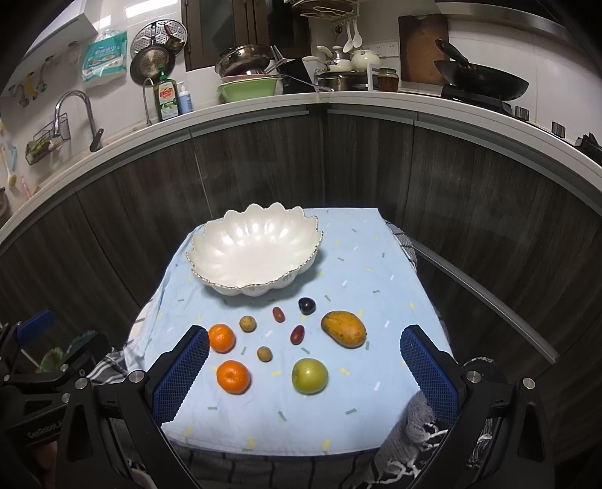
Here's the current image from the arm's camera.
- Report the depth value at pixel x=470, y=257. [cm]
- 44.7cm.
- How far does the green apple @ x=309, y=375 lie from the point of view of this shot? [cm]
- 26.1cm.
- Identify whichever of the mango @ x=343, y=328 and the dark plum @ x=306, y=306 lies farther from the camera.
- The dark plum.
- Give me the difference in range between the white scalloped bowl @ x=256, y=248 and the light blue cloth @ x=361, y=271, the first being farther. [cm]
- 7.6cm.
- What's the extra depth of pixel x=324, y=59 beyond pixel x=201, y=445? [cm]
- 70.0cm.
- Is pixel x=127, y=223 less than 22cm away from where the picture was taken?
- No.
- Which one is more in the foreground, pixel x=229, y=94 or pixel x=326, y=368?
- Pixel x=326, y=368.
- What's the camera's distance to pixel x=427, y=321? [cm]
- 34.0cm.
